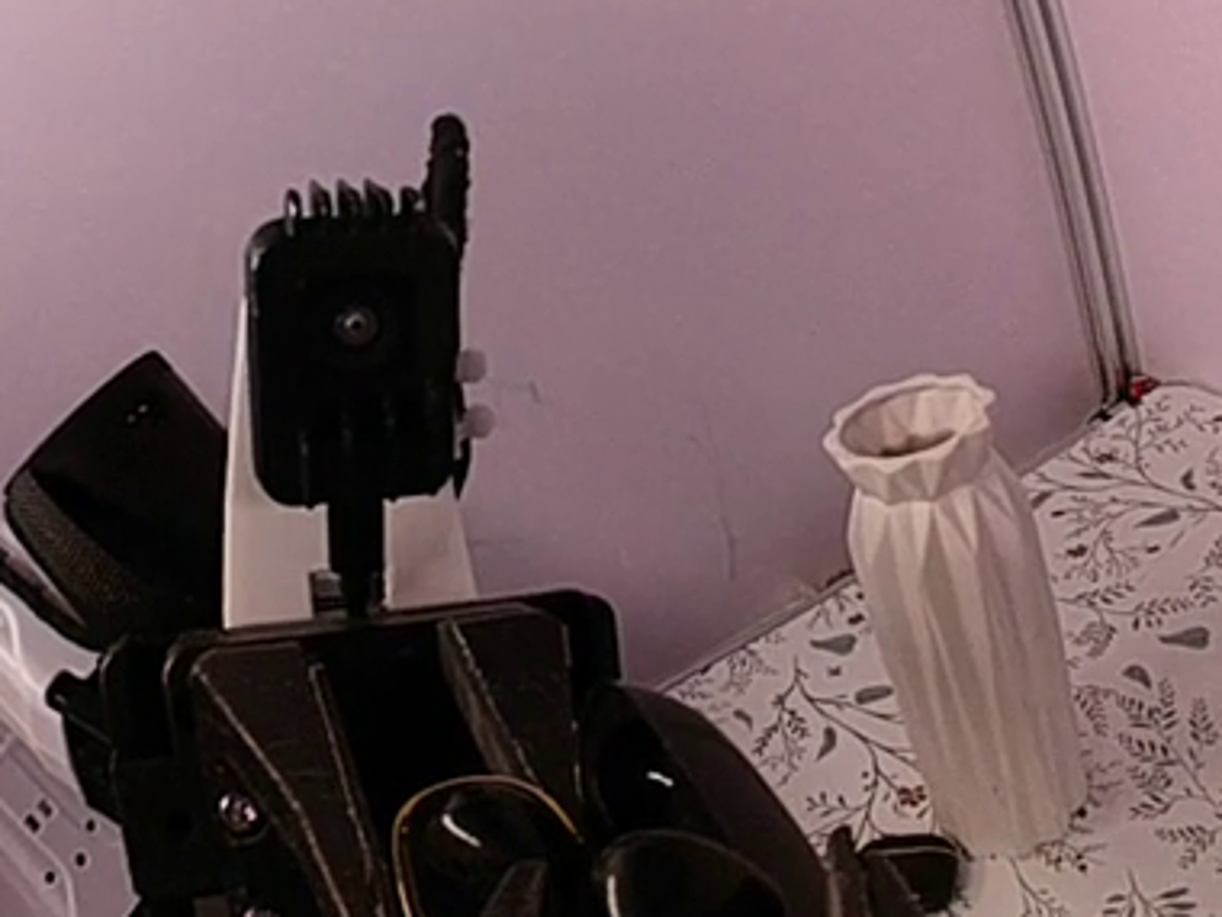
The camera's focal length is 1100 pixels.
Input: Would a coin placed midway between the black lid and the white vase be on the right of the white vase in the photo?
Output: no
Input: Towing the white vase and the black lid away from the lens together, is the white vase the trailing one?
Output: no
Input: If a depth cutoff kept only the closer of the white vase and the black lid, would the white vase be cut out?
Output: yes
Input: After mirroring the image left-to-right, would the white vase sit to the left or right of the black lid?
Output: left
